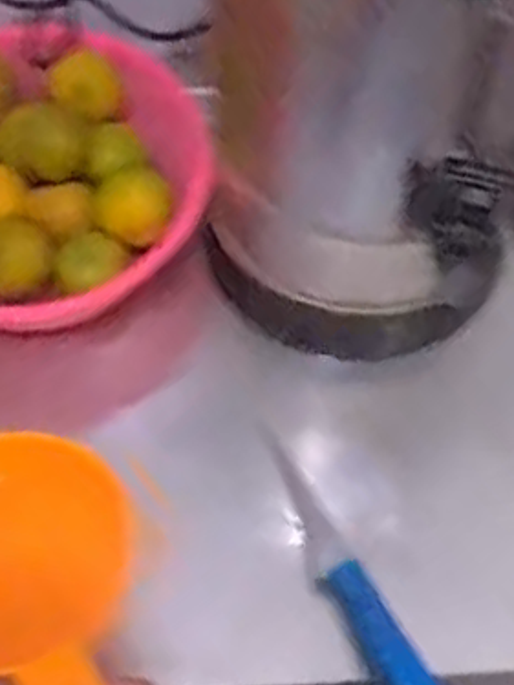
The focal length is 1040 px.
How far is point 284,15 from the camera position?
691 mm

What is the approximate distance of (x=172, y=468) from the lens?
831 millimetres

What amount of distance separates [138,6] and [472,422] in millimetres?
452

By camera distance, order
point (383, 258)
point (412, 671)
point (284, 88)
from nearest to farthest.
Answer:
point (412, 671), point (284, 88), point (383, 258)

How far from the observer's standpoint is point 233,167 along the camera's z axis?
74.3cm

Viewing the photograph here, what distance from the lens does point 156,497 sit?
0.83 metres

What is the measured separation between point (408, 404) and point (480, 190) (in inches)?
6.78

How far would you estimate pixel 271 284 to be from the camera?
787mm

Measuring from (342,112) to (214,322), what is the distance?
182mm

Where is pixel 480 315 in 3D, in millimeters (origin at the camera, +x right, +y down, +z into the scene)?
(165, -19, 797)

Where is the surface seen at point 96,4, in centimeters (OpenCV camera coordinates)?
(-12.8, -26.6, 83.5)

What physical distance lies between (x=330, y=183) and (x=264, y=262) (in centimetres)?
7.5

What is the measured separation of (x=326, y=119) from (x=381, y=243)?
10.4cm

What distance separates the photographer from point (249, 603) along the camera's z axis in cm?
73.8

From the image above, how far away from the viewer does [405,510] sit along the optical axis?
32.55 inches

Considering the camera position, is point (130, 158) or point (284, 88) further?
point (130, 158)

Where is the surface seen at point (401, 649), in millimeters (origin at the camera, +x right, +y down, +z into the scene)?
(89, 190, 639)

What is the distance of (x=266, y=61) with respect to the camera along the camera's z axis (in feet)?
2.32

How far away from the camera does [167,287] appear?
78.0cm

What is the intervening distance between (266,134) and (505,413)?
0.915ft

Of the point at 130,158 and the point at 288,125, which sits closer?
the point at 288,125

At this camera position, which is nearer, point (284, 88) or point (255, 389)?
point (284, 88)

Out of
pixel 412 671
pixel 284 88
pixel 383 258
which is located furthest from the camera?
pixel 383 258
